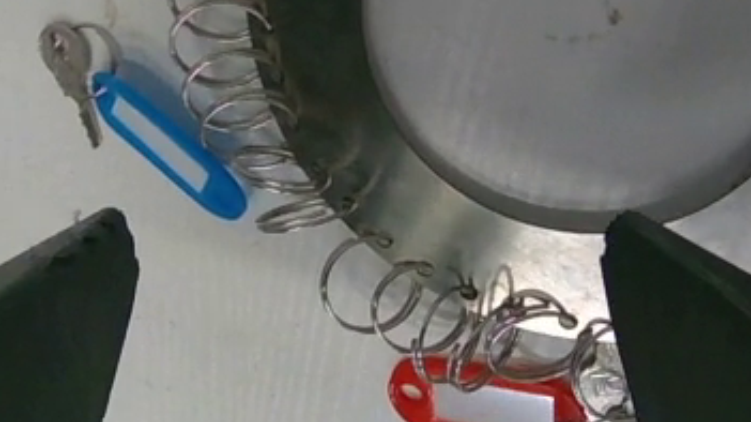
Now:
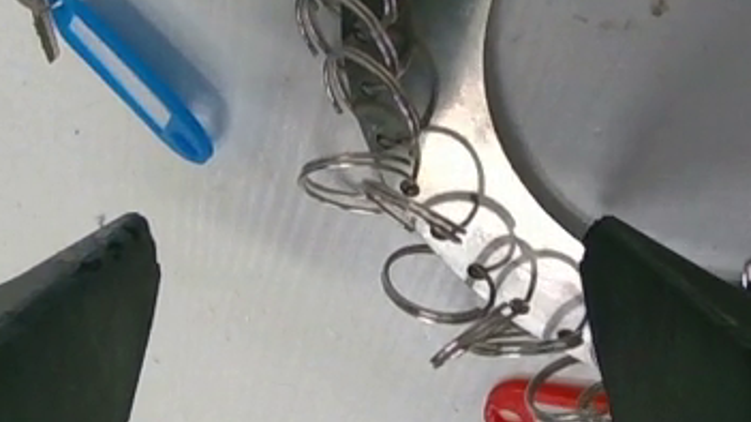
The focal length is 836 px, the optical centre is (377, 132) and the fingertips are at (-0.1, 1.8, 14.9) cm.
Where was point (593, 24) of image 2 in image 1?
[562, 40]
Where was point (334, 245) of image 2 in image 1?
[361, 285]
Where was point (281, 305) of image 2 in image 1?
[320, 352]
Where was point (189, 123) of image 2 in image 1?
[225, 181]
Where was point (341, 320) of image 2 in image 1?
[375, 358]
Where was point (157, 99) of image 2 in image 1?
[195, 163]
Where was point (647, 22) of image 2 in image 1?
[607, 31]
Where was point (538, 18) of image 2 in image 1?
[513, 43]
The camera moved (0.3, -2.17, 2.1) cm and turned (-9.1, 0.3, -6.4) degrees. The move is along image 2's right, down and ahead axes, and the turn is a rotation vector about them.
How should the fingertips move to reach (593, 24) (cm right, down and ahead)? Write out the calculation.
In image 1: (562, 40)
Lens distortion: small
With the camera's turn undone = (562, 40) rotated by (9.1, -0.3, 6.4) degrees = (580, -76)
Parallax in y = -76 - 24 = -100 px
Pixels from centre = -76 - 132 = -208 px
Depth = (focal length × move down - pixels from centre × move ahead) / parallax = (836 × (-2.17) - (-208) × 2.1) / (-100) = (-1814.12 - (-436.8)) / (-100) = -1377.32 / (-100) = 13.8 cm
Right of the camera = (x - centre x) × depth / focal length = (593 - 377) × 13.8 / 836 = 3.6 cm
Down from the camera = (y - centre y) × depth / focal length = (24 - 132) × 13.8 / 836 = -1.8 cm
From the fingertips = (right, down, depth) - fingertips = (3.6, -1.8, 13.8) - (-0.1, 1.8, 14.9) = (3.7, -3.6, -1.1) cm
If I closed now, would that point be between the fingertips? no
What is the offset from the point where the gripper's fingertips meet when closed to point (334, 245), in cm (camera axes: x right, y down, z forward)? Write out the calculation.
In image 1: (361, 285)
Lens distortion: small
With the camera's turn undone = (361, 285) rotated by (9.1, -0.3, 6.4) degrees = (348, 148)
Parallax in y = 148 - 245 = -97 px
Pixels from centre = 148 - 132 = 16 px
Depth = (focal length × move down - pixels from centre × move ahead) / parallax = (836 × (-2.17) - 16 × 2.1) / (-97) = (-1814.12 - 33.6) / (-97) = -1847.72 / (-97) = 19.0 cm
Right of the camera = (x - centre x) × depth / focal length = (334 - 377) × 19.0 / 836 = -1.0 cm
Down from the camera = (y - centre y) × depth / focal length = (245 - 132) × 19.0 / 836 = 2.6 cm
From the fingertips = (right, down, depth) - fingertips = (-1.0, 2.6, 19.0) - (-0.1, 1.8, 14.9) = (-0.9, 0.8, 4.1) cm
If I closed now, would that point be between the fingertips? no
